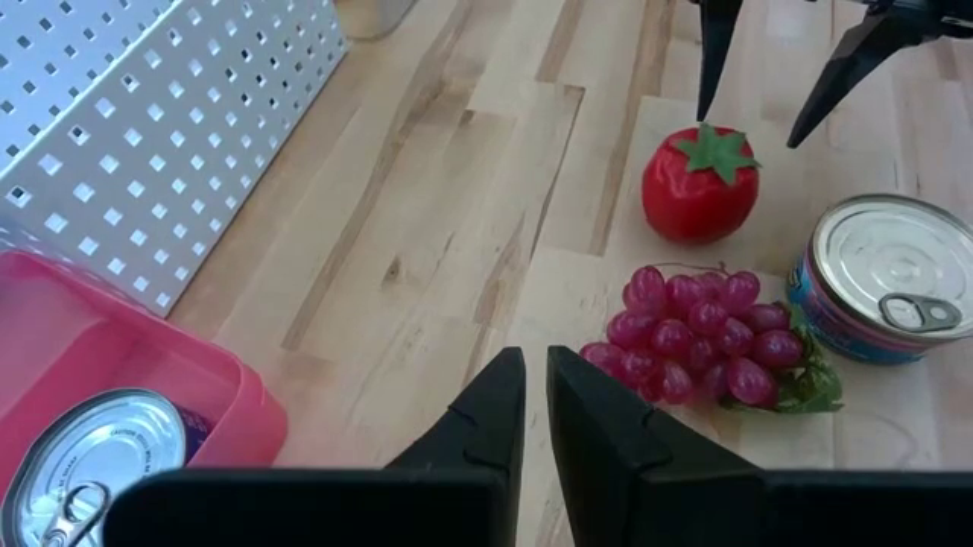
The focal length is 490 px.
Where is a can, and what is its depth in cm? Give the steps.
Position in the image: (879, 281)
Edges: (880, 195), (880, 363)
Size in the image = 363 − 195 = 168 px
Actual size ≈ 9.1 cm
Distance = focal length × actual size ÷ size in the image = 490 × 9.1 ÷ 168 = 26.5 cm
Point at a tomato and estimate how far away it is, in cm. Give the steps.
Position in the image: (701, 177)
Edges: (696, 244), (703, 124)
Size in the image = √((703 − 696)² + (244 − 124)²) = 120 px
Actual size ≈ 6.7 cm
Distance = focal length × actual size ÷ size in the image = 490 × 6.7 ÷ 120 = 27.4 cm
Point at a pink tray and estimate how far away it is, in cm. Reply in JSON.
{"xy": [85, 347], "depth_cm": 30.7}
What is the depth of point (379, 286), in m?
0.314
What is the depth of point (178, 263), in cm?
31.1
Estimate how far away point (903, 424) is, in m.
0.245
